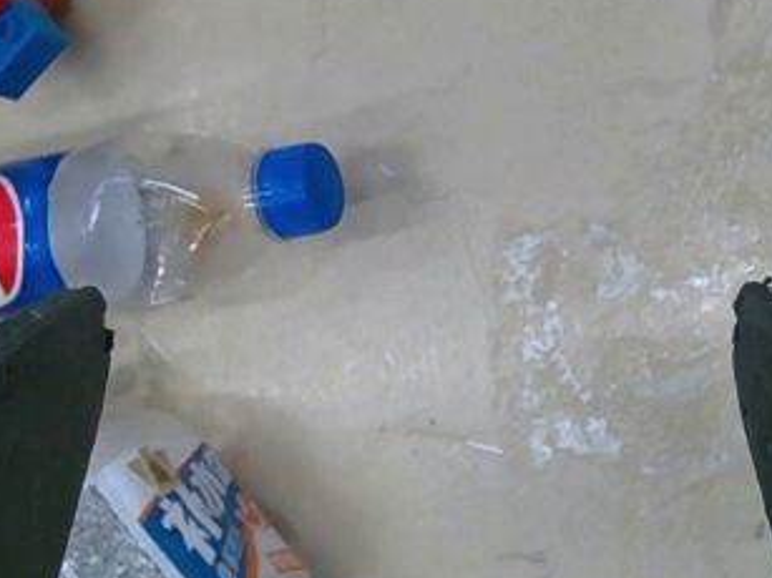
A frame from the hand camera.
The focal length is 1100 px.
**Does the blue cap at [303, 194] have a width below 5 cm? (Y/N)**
Y

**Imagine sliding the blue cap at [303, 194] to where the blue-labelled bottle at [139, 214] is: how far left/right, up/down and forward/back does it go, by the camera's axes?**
5.4 cm left, 0.7 cm down and 1.0 cm forward

